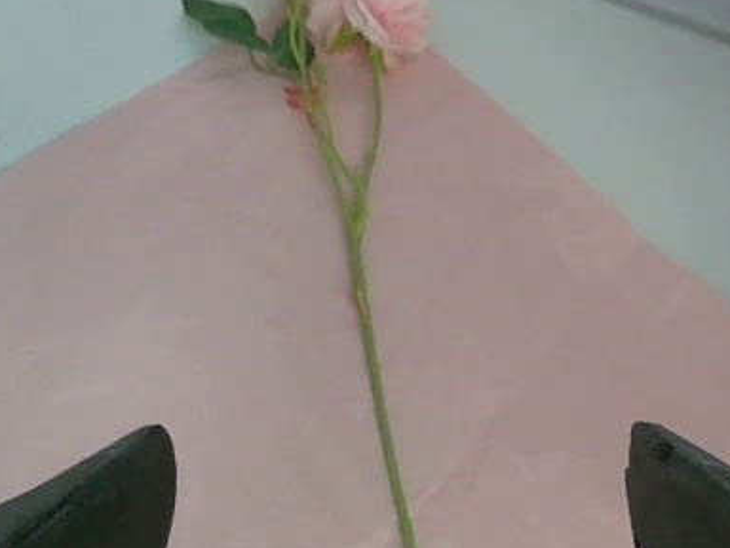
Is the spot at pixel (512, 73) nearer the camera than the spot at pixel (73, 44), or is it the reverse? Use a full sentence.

From the camera's viewpoint, the closer of the spot at pixel (512, 73) and the spot at pixel (73, 44) is the spot at pixel (73, 44).

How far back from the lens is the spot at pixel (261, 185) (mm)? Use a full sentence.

The z-distance from the camera to the spot at pixel (261, 185) is 468 mm.

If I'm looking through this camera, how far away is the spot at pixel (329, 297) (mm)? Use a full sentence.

The picture puts the spot at pixel (329, 297) at a depth of 449 mm.

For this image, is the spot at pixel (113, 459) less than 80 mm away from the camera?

no

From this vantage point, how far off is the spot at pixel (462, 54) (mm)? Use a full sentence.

From where the picture was taken, the spot at pixel (462, 54) is about 568 mm away.

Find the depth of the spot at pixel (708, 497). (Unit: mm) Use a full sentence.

The distance from the camera to the spot at pixel (708, 497) is 105 mm.

